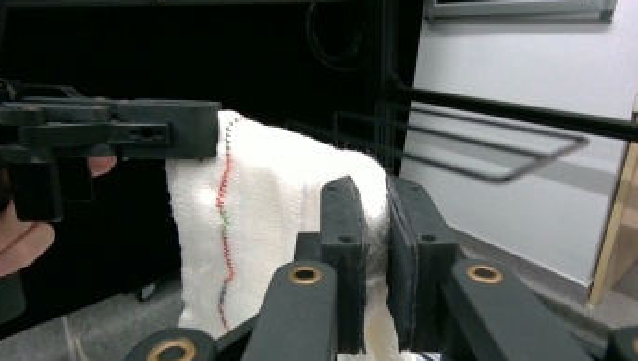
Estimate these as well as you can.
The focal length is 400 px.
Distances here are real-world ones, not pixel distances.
Input: What is the distance between pixel column 52, row 252 and pixel column 239, row 278, measured point to point?
Output: 130.7 centimeters
Input: How far do you reckon pixel column 224, row 206 is from pixel column 627, row 350?
Output: 15.6 centimeters
Input: Along the optical axis, what's the offset from pixel column 627, row 350 to pixel column 429, row 297?
Output: 2.7 centimeters
Input: Could you work out the distance between pixel column 361, row 269 and pixel column 429, row 297?
Output: 1.5 centimeters
